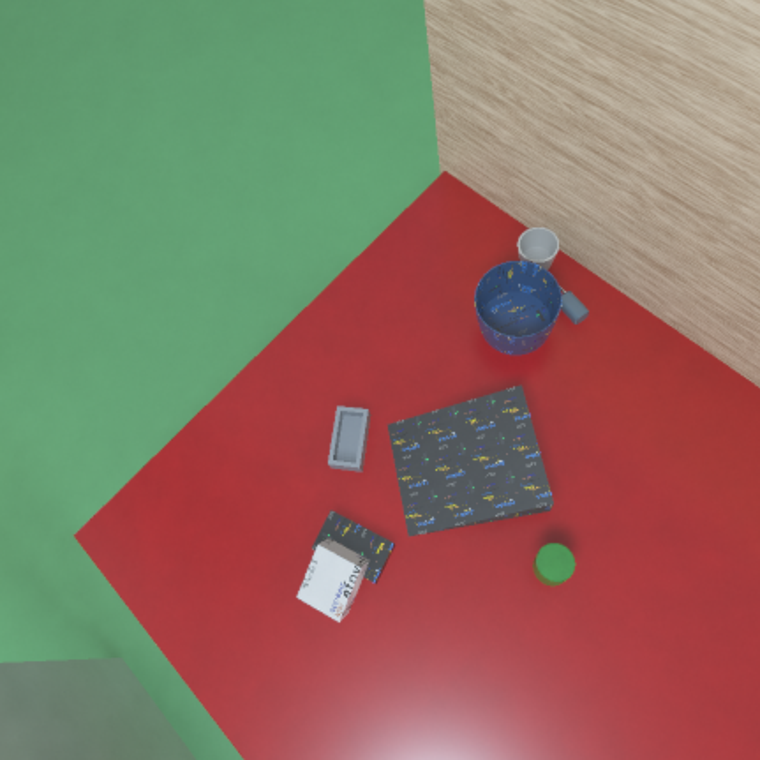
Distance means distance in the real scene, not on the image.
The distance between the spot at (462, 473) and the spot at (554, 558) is 16 cm.
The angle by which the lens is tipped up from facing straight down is 20°.
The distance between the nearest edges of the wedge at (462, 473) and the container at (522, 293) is 6 cm.
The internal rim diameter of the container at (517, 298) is 11 cm.
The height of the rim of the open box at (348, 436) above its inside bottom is 2 cm.
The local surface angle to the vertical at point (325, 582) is 68°.
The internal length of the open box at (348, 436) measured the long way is 7 cm.
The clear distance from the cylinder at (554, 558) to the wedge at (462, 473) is 5 cm.
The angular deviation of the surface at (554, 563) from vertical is 90°.
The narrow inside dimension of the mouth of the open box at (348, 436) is 3 cm.
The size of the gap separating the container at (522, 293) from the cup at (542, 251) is 2 cm.
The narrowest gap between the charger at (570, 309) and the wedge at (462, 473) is 13 cm.
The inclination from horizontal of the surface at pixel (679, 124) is 90°.
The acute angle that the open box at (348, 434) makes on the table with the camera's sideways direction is 82°.
